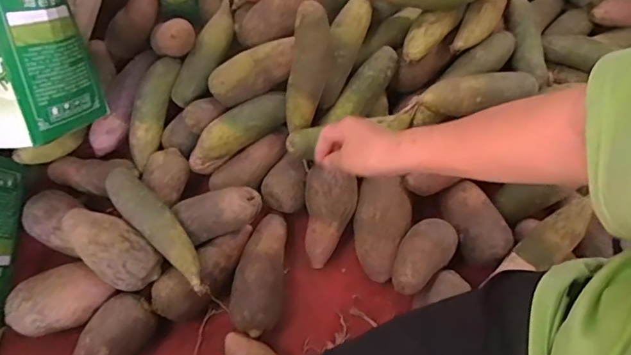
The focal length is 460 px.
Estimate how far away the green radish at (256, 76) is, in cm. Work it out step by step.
Opposite edges: (209, 90), (292, 55)
Real size: about 14.0 cm
Size in pixels = sqrt((292 - 209)^2 + (90 - 55)^2) = 90 px
Depth = focal length * real size / size in pixels = 460 * 14.0 / 90 = 71.6 cm
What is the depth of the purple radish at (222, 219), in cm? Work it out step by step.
Opposite edges: (182, 225), (260, 196)
Real size: about 12.5 cm
Size in pixels = sqrt((260 - 182)^2 + (225 - 196)^2) = 83 px
Depth = focal length * real size / size in pixels = 460 * 12.5 / 83 = 69.3 cm
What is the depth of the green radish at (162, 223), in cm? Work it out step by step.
Opposite edges: (105, 182), (207, 288)
Real size: about 21.6 cm
Size in pixels = sqrt((207 - 105)^2 + (288 - 182)^2) = 147 px
Depth = focal length * real size / size in pixels = 460 * 21.6 / 147 = 67.6 cm
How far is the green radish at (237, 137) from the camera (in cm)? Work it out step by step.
Opposite edges: (189, 162), (285, 97)
Real size: about 18.4 cm
Size in pixels = sqrt((285 - 189)^2 + (162 - 97)^2) = 116 px
Depth = focal length * real size / size in pixels = 460 * 18.4 / 116 = 73.0 cm
